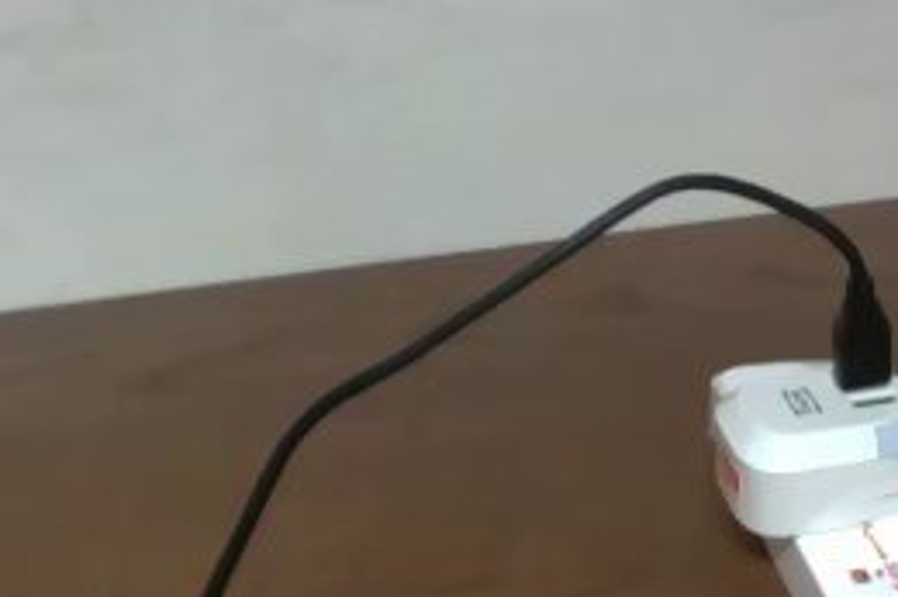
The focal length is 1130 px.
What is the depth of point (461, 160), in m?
0.593
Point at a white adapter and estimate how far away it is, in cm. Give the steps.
Pixel: (830, 450)
Edge pixels: (832, 367), (832, 526)
Size in pixels = 526 - 367 = 159 px
True size: about 5.3 cm
Depth = focal length * true size / size in pixels = 1130 * 5.3 / 159 = 37.7 cm
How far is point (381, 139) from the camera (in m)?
0.584
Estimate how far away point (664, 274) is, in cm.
56.3
